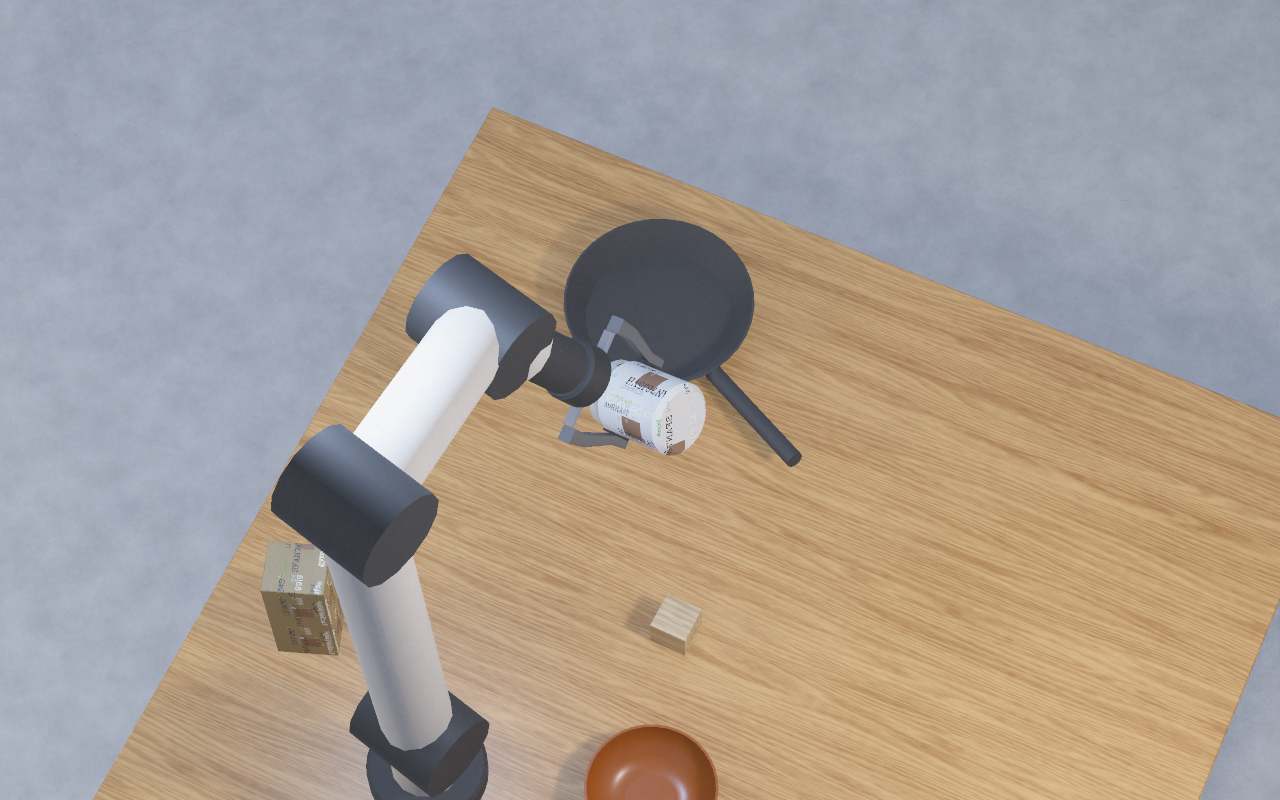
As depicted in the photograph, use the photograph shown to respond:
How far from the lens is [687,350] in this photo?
3.867m

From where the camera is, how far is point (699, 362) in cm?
385.9

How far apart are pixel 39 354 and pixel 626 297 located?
120.1 centimetres

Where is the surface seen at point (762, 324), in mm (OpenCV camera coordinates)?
(155, -96, 3888)

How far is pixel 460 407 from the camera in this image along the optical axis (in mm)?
3063

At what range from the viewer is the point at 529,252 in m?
3.939

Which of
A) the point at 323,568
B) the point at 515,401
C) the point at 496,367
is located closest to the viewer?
the point at 496,367

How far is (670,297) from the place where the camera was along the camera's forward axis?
3903 mm

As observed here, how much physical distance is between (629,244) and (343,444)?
1085mm

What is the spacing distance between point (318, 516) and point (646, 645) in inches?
35.10

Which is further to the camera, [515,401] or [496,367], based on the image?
[515,401]

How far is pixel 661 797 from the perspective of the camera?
11.796 feet

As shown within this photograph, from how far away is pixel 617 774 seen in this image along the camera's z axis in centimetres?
360.4

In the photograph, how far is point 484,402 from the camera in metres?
3.841

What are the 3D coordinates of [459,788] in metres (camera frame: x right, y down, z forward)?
(-0.210, 0.452, 3.570)

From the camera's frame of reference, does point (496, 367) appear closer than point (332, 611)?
Yes

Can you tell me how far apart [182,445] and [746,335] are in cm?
115.0
